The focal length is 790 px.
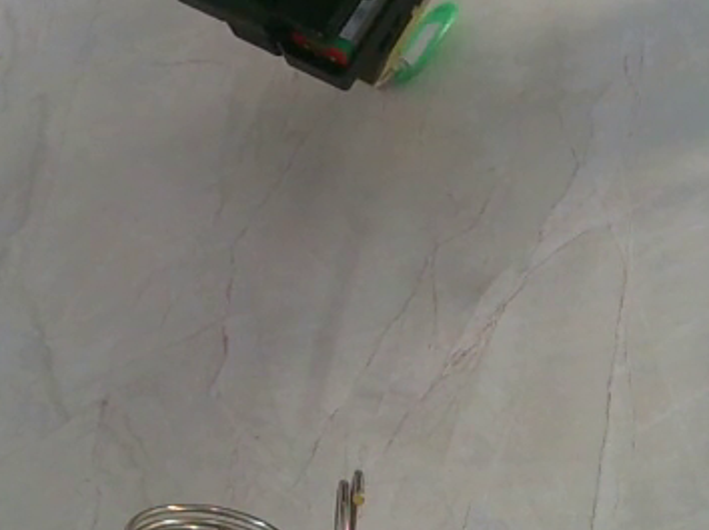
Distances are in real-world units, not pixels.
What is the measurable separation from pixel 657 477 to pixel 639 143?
0.13 metres

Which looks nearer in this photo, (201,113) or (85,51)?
(201,113)

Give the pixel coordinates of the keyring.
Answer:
[345, 523]

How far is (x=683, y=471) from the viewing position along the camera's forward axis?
0.23 meters

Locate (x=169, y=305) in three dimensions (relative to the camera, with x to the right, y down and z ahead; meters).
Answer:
(-0.076, 0.017, 0.322)

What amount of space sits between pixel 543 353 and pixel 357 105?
14.7 cm

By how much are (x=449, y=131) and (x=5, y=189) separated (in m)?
0.22

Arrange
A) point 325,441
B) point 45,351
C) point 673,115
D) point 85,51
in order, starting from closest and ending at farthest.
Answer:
point 325,441 < point 673,115 < point 45,351 < point 85,51

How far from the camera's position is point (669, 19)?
1.086 feet

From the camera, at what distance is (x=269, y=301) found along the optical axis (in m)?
0.31

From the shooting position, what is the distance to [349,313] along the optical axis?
0.971ft

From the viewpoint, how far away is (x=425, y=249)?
0.30 m

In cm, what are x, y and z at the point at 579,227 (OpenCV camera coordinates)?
(8.2, -1.4, 29.0)

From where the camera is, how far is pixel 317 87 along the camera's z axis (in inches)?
14.46

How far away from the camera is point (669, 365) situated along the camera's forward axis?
0.829ft

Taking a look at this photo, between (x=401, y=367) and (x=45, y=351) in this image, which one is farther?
(x=45, y=351)

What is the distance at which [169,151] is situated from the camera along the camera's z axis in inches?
14.65

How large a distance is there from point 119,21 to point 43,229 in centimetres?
14.0
